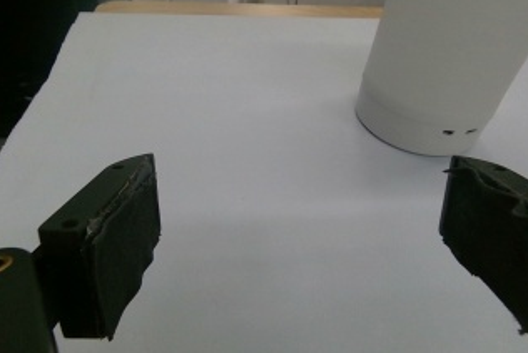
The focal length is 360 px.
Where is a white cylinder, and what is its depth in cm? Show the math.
Location: (458, 51)
Edge pixels: (379, 25), (520, 68)
Span in pixels = √((520 - 379)² + (68 - 25)²) = 147 px
True span ≈ 7.9 cm
Depth = focal length · true span / span in pixels = 360 · 7.9 / 147 = 19.3 cm
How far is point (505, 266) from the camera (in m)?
0.079
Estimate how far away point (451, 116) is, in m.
0.205
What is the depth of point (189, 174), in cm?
20.3
